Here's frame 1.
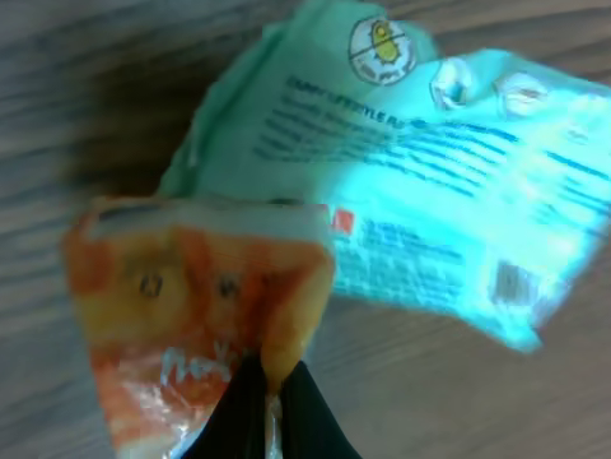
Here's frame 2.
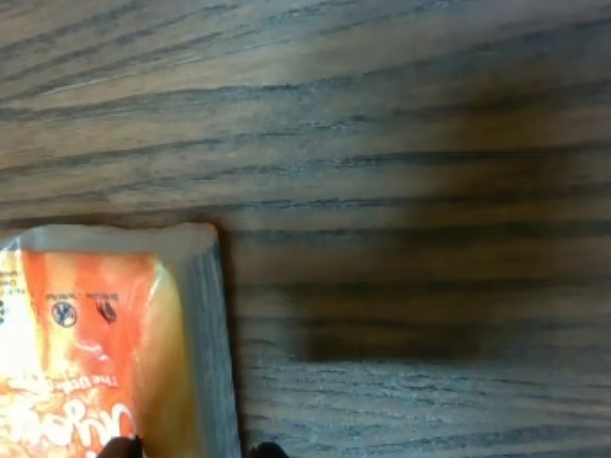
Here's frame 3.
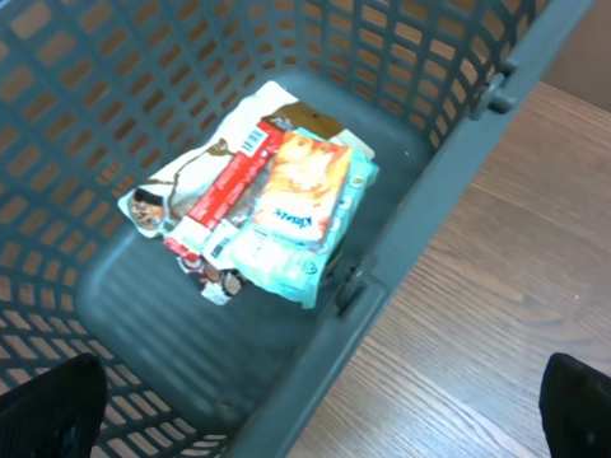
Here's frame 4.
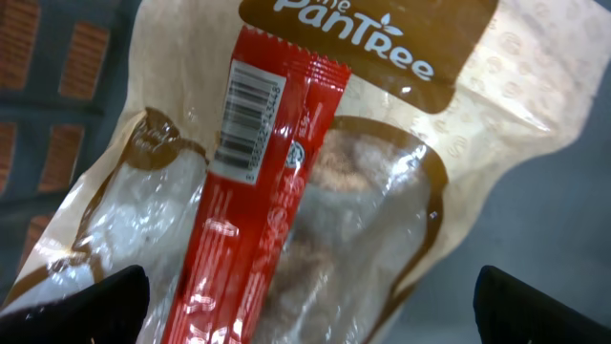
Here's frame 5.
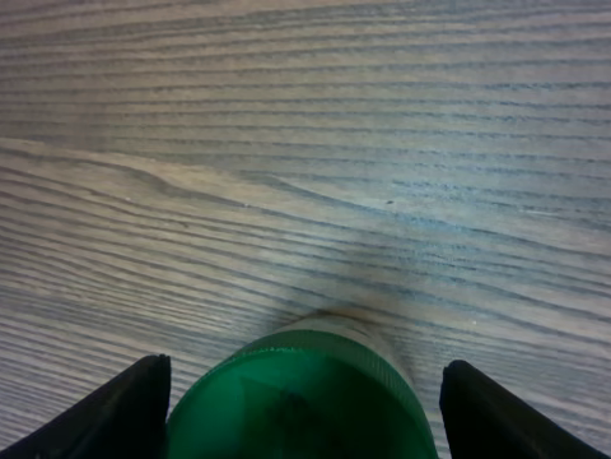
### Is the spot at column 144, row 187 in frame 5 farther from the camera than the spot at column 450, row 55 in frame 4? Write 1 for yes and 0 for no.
1

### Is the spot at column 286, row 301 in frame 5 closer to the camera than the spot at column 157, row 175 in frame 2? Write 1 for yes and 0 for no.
0

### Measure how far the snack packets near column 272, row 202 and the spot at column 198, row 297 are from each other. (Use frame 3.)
163 millimetres

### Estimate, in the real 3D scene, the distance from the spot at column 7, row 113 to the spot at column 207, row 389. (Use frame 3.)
265 millimetres

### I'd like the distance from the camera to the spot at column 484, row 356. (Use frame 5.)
162 millimetres

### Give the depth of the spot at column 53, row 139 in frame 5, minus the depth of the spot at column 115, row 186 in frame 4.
93 millimetres

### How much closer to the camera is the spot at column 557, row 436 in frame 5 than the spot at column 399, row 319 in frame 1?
89 millimetres

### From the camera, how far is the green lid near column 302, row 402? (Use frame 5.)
82 millimetres

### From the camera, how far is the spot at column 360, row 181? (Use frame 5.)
179 millimetres

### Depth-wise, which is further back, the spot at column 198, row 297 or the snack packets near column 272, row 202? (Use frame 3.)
the spot at column 198, row 297

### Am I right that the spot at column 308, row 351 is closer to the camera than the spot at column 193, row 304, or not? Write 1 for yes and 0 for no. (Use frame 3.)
1

